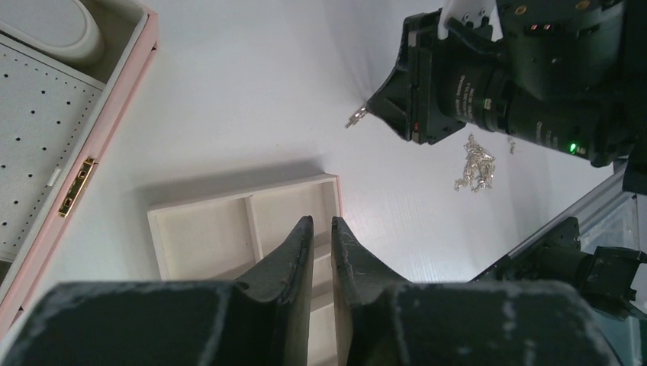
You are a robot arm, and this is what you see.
(1) How far apart, point to point, are pixel (472,89) and pixel (133,157) in millimetres? Leave out the unit.
Solution: 265
(2) Now find how far pixel (258,292) is from pixel (347,147). Measure in millimetres. Leave out the unit.
Solution: 293
(3) I need to know if pixel (394,20) is closer than 500mm to the camera. Write 1 for yes and 0 for no.
Solution: 1
(4) State how much farther from the camera pixel (121,71) is than pixel (258,292). Measure in millimetres. Leave out the unit.
Solution: 122
(5) what depth is pixel (474,21) at
Measure in millimetres. Leave out the unit.
Solution: 235
(6) Say the depth of pixel (472,89). Measure in millimetres. Leave out the unit.
Solution: 224
